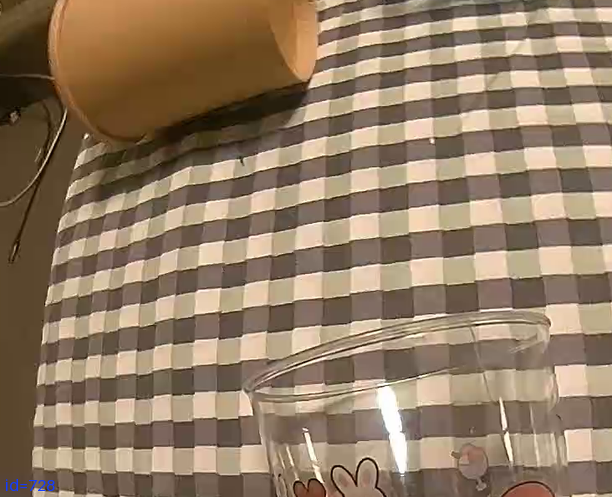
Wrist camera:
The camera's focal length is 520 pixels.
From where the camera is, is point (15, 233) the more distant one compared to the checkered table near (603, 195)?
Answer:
Yes.
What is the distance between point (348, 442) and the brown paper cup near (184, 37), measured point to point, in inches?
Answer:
5.7
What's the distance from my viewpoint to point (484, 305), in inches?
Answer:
5.6
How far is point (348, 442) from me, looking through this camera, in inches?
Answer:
3.2
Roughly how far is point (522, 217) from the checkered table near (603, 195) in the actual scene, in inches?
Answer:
1.1
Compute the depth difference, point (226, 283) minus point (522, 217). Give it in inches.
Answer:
1.3
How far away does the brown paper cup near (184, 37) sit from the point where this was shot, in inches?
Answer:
6.5
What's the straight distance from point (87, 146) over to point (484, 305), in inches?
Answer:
8.6
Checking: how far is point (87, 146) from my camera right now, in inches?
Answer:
10.1
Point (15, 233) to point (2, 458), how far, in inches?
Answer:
11.5
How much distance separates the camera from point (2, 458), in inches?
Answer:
20.0
